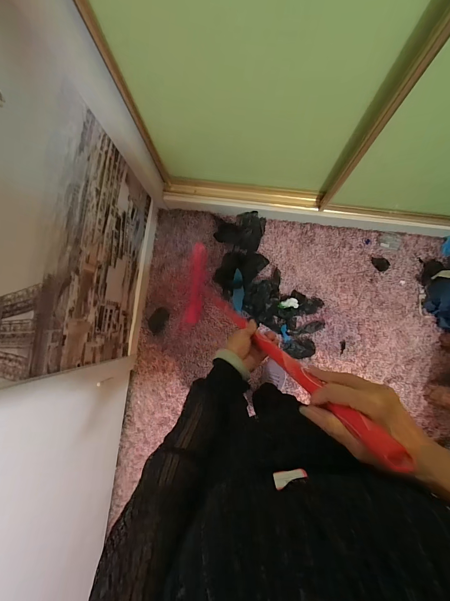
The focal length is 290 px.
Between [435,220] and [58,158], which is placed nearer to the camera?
[58,158]

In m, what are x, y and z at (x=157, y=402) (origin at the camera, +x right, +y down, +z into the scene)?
(-0.282, 0.427, 1.225)

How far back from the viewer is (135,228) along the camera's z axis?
110.7 cm

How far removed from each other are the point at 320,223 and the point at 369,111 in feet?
1.834

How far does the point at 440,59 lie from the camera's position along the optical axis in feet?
3.761

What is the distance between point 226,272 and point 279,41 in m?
0.800

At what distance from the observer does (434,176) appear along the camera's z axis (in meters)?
1.315

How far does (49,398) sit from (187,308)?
2.043 ft

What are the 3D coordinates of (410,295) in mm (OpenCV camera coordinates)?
(772, -21, 1224)

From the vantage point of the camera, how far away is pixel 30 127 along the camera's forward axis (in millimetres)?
556

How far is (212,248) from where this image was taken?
1284 mm

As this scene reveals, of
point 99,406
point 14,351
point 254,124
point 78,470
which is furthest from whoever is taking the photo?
point 254,124

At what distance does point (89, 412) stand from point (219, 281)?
26.82 inches

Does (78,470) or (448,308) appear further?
(448,308)

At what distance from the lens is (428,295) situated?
1.204m

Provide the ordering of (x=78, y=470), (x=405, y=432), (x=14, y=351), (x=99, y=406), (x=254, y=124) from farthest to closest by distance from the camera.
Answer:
(x=254, y=124) → (x=99, y=406) → (x=78, y=470) → (x=14, y=351) → (x=405, y=432)

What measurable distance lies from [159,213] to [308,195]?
0.629 m

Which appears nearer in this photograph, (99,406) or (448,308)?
(99,406)

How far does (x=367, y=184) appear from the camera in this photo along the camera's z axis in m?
1.575

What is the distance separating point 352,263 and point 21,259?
3.796ft

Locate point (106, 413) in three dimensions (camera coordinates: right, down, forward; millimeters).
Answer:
(-426, 406, 1057)

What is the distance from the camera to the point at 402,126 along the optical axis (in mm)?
1356

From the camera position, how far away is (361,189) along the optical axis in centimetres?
159.6
